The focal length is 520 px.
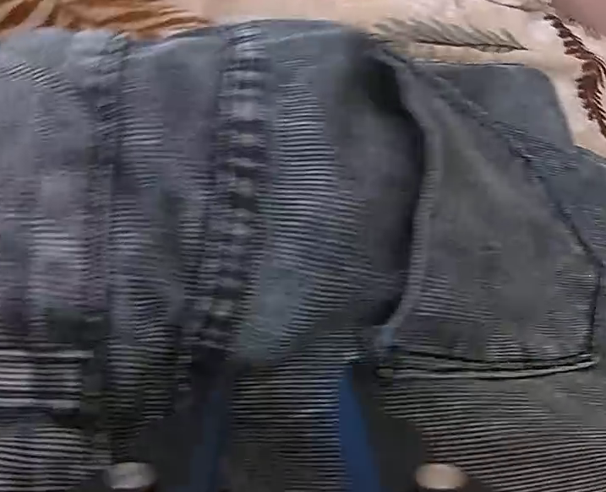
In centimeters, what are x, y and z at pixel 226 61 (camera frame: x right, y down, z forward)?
(-2.1, -5.2, 13.8)

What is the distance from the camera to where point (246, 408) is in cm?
11.0

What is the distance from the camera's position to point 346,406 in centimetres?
10.4

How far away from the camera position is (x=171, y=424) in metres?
0.09

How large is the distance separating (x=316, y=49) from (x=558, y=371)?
130 millimetres

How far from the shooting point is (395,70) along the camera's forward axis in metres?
0.16

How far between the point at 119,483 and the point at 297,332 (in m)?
0.06

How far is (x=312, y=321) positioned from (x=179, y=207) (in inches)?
1.59

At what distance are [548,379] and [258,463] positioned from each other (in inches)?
3.94

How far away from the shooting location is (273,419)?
0.11m

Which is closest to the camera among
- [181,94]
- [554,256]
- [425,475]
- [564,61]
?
[425,475]

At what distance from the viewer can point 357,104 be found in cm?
14.8

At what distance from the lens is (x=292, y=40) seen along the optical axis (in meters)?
0.15

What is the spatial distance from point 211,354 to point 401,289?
0.175 feet

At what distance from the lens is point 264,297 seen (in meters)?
0.12

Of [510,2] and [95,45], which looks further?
[510,2]

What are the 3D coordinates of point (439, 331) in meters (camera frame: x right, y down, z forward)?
(0.038, 0.023, 0.137)

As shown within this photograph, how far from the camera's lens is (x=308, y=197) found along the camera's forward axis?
0.413 ft

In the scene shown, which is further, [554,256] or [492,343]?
[554,256]

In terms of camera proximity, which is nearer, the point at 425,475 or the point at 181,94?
the point at 425,475

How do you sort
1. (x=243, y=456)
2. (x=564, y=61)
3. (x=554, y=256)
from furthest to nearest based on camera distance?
(x=564, y=61) → (x=554, y=256) → (x=243, y=456)

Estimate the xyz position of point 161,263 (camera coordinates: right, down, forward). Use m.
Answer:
(-0.030, 0.004, 0.108)

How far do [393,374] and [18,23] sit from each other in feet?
0.75
